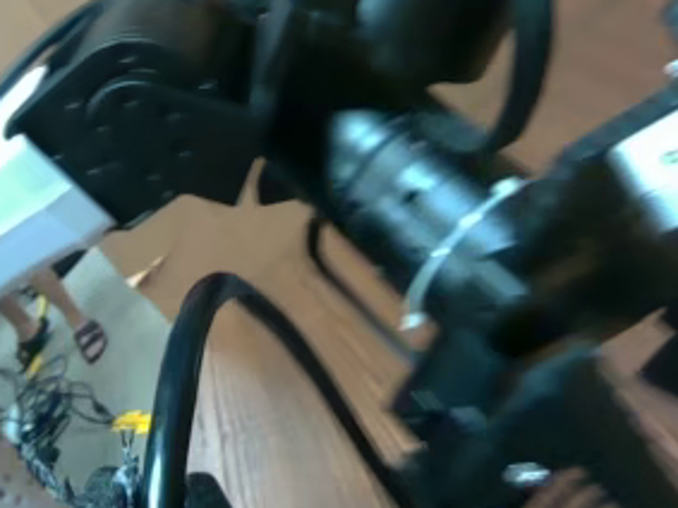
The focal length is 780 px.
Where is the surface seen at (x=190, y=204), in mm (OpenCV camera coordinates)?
(-196, -65, 1010)

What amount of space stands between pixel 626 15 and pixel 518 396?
3.101ft

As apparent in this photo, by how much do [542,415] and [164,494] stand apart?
0.117m

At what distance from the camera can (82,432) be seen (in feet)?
8.355

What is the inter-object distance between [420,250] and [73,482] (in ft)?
7.951

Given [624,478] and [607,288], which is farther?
[607,288]

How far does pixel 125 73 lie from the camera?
0.764 ft

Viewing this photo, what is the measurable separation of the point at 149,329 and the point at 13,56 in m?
2.032

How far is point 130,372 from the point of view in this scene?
2.671 meters

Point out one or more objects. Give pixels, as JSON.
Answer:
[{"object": "cable", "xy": [178, 394]}]

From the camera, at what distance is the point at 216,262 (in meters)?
1.047

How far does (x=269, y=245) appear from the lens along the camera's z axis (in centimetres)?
106.8

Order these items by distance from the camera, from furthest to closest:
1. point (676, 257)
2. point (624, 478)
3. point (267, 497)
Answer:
point (267, 497), point (676, 257), point (624, 478)

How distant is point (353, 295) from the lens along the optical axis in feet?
2.937

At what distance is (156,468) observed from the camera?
8.6cm

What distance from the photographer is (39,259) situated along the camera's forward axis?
0.918 ft

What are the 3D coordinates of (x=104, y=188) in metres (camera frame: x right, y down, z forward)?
(-0.079, -0.022, 0.254)

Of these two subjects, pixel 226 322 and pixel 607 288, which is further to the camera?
pixel 226 322
